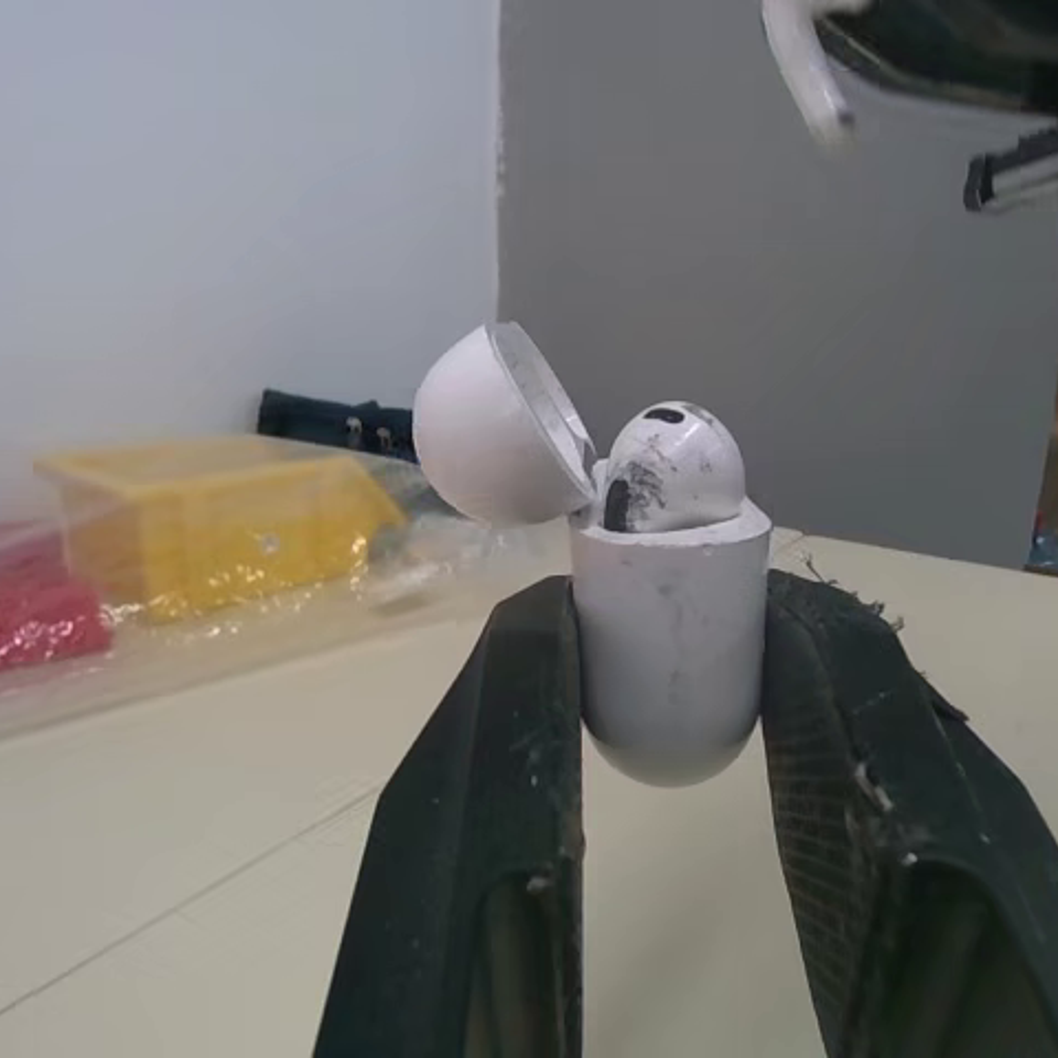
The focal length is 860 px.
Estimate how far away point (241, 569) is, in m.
0.485
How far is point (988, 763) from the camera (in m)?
0.065
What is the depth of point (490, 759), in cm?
6.6
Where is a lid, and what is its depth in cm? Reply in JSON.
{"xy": [501, 435], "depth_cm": 8.2}
